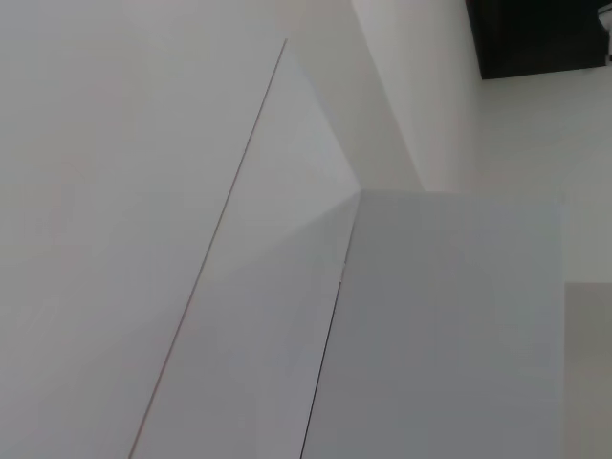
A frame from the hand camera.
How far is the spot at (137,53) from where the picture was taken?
Estimated at 60.4 centimeters.

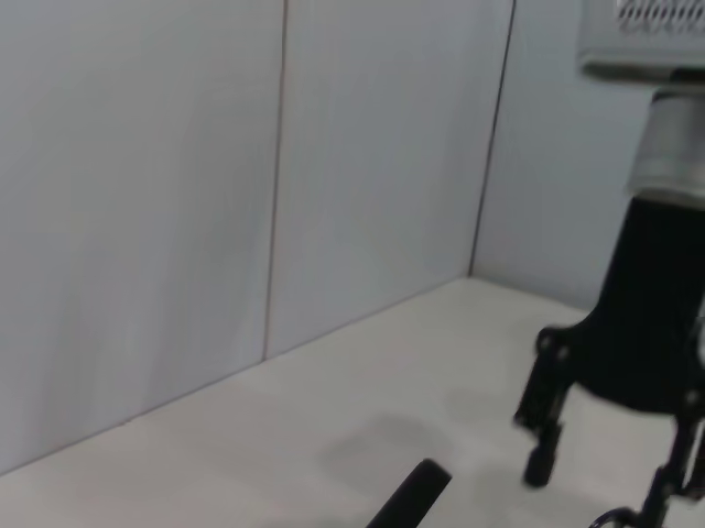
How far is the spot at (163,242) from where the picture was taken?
Estimated at 44.8 centimeters.

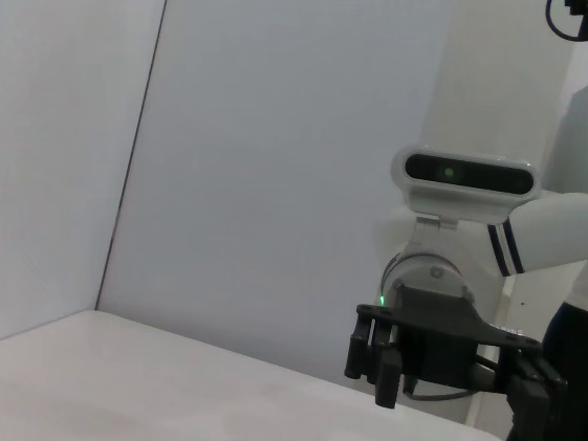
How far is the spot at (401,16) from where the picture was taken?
Estimated at 85.9 centimeters.

